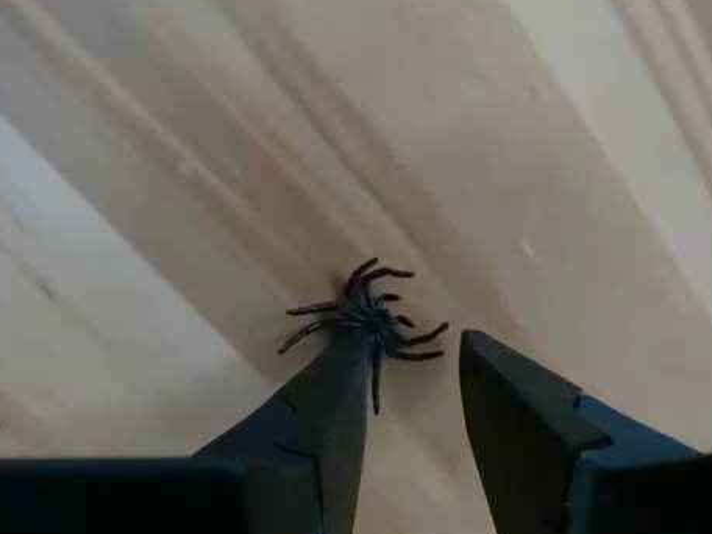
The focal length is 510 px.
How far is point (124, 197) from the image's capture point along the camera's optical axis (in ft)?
0.33

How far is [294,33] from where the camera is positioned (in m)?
0.10

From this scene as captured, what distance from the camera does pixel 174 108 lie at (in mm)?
97

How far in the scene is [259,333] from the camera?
0.11 metres

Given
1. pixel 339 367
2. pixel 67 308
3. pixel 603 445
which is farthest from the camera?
pixel 67 308

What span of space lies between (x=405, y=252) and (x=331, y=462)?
2.09 inches

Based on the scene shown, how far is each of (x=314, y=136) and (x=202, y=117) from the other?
2.2 cm

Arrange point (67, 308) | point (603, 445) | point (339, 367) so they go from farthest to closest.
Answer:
point (67, 308)
point (339, 367)
point (603, 445)

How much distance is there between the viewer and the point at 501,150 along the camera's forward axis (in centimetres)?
10.3

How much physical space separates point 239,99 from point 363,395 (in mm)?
61

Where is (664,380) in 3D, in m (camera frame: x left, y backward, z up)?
(-0.075, -0.120, -0.027)

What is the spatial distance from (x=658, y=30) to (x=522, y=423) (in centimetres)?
8.4

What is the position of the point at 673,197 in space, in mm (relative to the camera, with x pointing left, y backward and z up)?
(-70, -109, 15)

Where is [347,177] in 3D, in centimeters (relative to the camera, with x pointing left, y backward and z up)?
(0.2, -10.3, 1.8)

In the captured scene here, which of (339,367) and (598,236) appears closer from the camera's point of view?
(339,367)

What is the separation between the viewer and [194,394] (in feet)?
0.37

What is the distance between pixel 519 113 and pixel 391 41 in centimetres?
2.9

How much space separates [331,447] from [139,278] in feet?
0.20

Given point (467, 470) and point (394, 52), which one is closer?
point (394, 52)

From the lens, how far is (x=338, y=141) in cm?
10.1

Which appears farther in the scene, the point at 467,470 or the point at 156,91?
the point at 467,470

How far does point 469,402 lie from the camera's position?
0.318 ft

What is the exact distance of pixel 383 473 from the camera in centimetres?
12.2
